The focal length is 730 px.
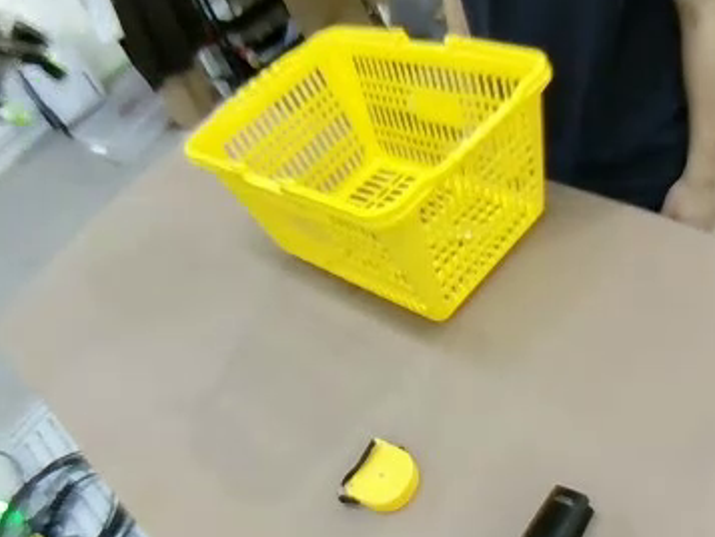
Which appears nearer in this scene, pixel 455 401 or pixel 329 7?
pixel 455 401

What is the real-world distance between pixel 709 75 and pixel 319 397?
2.020 ft

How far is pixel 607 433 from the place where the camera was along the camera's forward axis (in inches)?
22.83

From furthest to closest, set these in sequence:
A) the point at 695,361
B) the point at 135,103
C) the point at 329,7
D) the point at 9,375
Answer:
the point at 135,103 > the point at 9,375 > the point at 329,7 > the point at 695,361

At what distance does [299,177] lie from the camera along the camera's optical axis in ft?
3.00

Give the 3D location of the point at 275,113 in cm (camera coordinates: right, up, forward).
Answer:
(-10.2, 19.2, 87.9)

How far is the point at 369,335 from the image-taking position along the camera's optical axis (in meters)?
0.77

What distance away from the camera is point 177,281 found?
3.200ft

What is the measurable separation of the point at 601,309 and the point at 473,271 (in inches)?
5.24

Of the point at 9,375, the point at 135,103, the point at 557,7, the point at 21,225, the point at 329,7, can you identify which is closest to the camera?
the point at 557,7

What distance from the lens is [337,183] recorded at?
947 millimetres

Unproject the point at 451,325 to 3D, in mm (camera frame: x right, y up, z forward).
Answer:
(96, -58, 732)

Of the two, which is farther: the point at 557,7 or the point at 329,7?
the point at 329,7

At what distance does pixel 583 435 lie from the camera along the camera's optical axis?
58.8 centimetres

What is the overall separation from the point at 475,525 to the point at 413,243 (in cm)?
24.8

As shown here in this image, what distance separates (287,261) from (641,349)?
17.96 inches

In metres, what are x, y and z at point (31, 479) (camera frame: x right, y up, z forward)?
(-0.504, -0.307, 0.997)

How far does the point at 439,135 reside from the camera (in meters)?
0.85

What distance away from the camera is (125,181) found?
342.1 cm

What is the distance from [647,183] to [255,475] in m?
0.65

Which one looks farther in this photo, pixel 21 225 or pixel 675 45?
pixel 21 225

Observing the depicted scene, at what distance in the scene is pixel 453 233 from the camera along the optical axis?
2.191 ft

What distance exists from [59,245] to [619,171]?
9.665 feet
